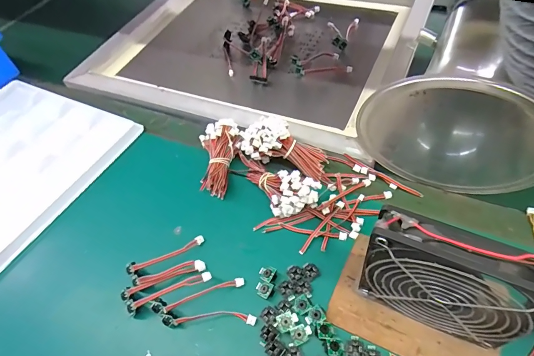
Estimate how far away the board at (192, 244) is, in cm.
34.9
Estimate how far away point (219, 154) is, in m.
0.395
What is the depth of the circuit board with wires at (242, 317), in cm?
31.0
